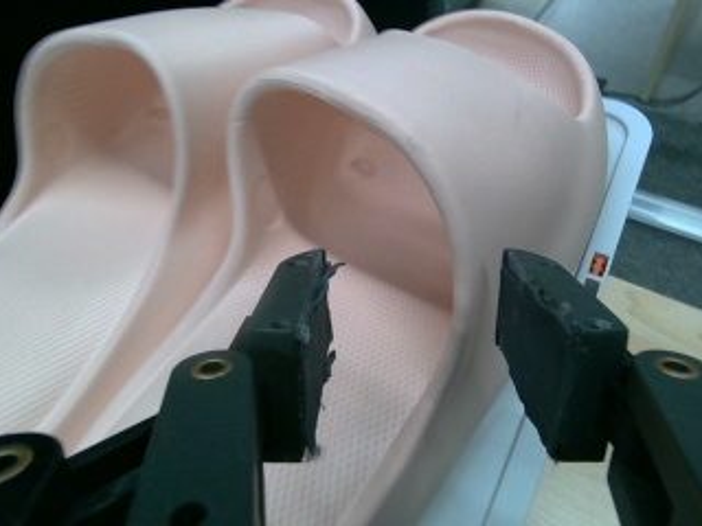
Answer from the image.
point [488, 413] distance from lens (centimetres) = 13.7
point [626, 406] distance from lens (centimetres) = 6.8
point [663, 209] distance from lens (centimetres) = 110.9
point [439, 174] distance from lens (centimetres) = 10.7
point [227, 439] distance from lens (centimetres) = 5.6
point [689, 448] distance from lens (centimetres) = 5.2
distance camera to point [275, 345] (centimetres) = 7.2
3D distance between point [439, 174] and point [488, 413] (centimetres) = 7.4
